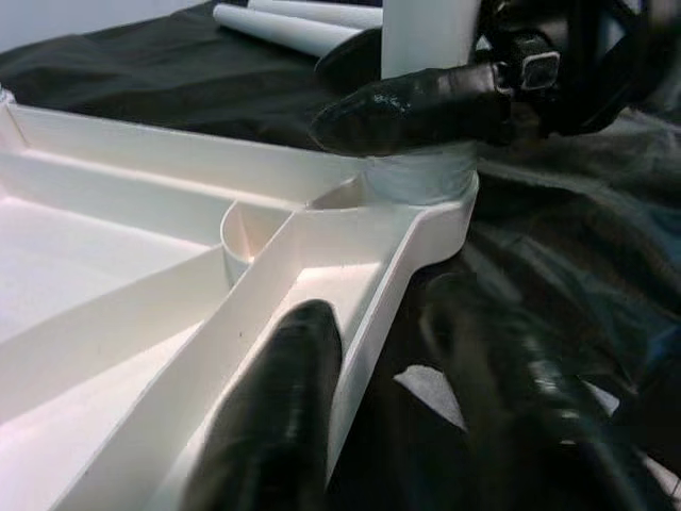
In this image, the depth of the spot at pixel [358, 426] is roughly 146 mm.
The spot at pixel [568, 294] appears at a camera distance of 191 mm.
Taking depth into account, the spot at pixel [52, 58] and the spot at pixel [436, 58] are 434 mm apart.
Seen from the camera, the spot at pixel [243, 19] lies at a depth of 467 mm.
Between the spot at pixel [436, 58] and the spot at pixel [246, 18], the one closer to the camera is the spot at pixel [436, 58].
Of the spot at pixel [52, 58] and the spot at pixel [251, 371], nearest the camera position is the spot at pixel [251, 371].
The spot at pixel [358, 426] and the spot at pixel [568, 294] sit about 113 mm from each other.
